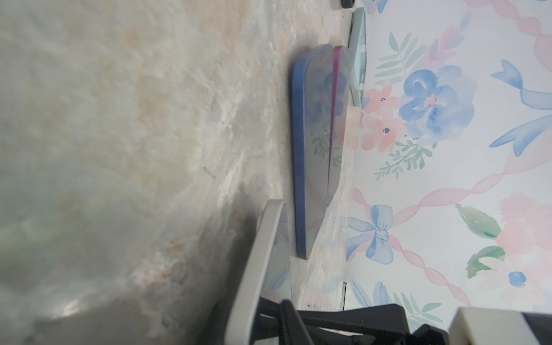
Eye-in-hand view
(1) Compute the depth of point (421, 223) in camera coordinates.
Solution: Point (421, 223) is at a depth of 62.3 cm.
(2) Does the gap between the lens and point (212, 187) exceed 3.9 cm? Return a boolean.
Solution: True
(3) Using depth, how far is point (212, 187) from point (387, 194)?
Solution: In the real scene, point (212, 187) and point (387, 194) are separated by 62.5 cm, point to point.
